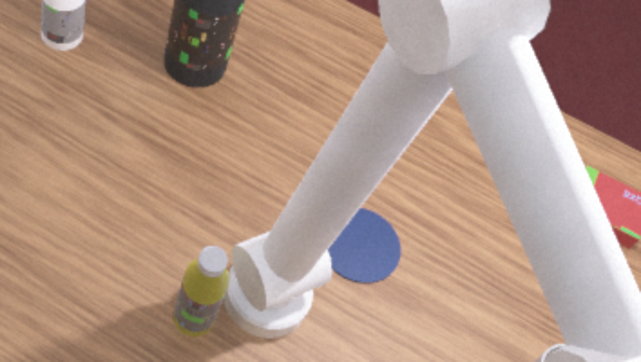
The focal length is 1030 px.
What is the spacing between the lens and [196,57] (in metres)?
1.317

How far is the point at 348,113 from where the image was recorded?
86.4 cm

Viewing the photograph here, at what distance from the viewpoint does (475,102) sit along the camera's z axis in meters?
0.720

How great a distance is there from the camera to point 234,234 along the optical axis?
1.280 m

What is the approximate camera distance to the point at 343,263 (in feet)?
4.241

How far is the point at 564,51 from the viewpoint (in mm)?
2451

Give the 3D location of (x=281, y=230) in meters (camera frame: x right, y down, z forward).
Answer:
(-0.040, 0.051, 1.059)

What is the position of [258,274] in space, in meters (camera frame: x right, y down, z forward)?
(-0.068, 0.100, 1.121)

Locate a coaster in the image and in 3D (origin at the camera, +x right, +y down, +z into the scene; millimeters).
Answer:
[366, 248], at (55, 83, 1311)

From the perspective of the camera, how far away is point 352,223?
52.13 inches

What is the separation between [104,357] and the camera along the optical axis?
1.161 m
